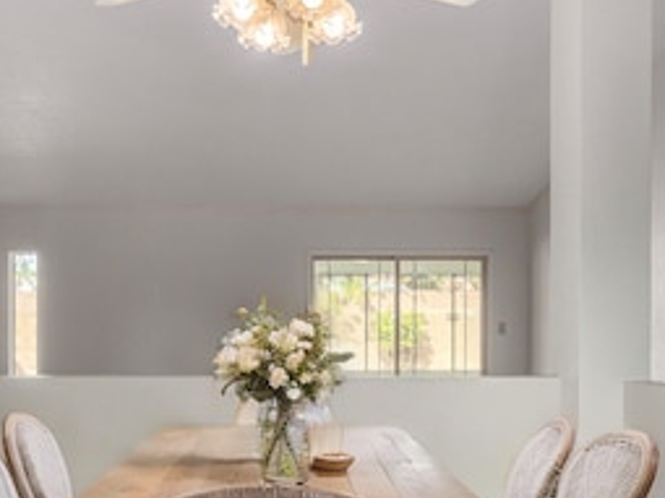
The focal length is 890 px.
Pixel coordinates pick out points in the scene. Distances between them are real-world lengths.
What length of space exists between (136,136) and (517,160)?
309 cm

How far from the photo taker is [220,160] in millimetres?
7382

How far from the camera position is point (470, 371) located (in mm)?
8787

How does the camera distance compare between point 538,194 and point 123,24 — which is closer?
point 123,24

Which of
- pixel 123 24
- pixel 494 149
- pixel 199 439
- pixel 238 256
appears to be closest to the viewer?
pixel 199 439

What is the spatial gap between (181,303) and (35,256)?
4.87 feet

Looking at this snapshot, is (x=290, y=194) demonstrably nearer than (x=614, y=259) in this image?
No

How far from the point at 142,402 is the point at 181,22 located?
8.74 feet

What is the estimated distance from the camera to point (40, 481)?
2.61 meters

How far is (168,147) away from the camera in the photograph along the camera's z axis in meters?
7.14

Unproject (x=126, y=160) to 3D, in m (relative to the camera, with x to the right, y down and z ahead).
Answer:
(-1.72, -0.72, 7.36)

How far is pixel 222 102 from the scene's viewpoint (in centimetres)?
652

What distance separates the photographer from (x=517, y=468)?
2.81 metres

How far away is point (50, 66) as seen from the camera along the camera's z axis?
597 centimetres

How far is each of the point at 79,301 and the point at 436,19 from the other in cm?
457

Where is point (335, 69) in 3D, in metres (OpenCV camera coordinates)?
(0.00, -1.21, 6.16)

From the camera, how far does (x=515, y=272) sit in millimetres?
8659

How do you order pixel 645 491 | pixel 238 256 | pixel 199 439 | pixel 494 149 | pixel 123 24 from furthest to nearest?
pixel 238 256
pixel 494 149
pixel 123 24
pixel 199 439
pixel 645 491

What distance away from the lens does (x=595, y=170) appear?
3.72 meters

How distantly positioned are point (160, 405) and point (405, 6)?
9.59 feet

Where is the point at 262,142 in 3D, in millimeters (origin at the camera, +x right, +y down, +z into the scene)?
(-570, -831, 7093)

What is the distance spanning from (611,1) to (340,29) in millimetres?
1558

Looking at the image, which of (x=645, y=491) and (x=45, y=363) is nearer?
(x=645, y=491)
